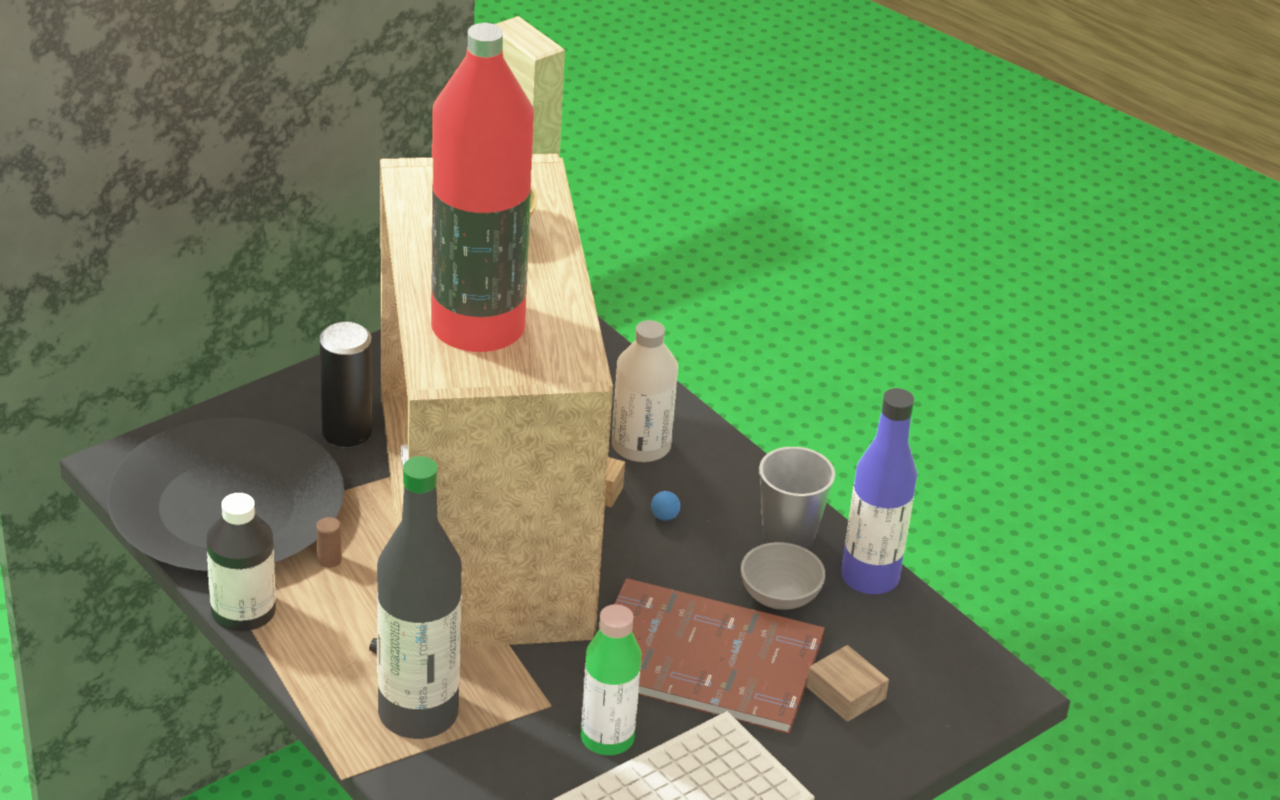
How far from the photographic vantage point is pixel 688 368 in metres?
4.065

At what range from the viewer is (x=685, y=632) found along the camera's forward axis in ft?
8.037

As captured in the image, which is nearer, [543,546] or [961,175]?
[543,546]

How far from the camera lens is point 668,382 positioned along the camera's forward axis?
2612 millimetres

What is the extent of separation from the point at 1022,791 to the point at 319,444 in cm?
124.2

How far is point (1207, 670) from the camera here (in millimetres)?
3589

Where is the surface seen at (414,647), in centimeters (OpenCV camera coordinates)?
(-20.4, 22.4, 225.9)

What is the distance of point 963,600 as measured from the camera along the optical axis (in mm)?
3673

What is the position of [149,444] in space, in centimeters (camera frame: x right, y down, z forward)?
(-51.2, 4.6, 260.8)

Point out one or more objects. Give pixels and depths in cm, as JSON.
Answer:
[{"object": "ball", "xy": [665, 505], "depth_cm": 257.6}]

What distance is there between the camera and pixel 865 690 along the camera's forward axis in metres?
2.383

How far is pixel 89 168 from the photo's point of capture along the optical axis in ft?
8.623

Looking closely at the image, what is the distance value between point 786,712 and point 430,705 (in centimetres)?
33.9

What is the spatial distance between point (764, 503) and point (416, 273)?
0.439 metres

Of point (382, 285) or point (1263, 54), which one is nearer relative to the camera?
point (382, 285)

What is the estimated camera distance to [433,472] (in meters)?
2.170

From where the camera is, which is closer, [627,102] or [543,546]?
[543,546]

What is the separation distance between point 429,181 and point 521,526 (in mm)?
385
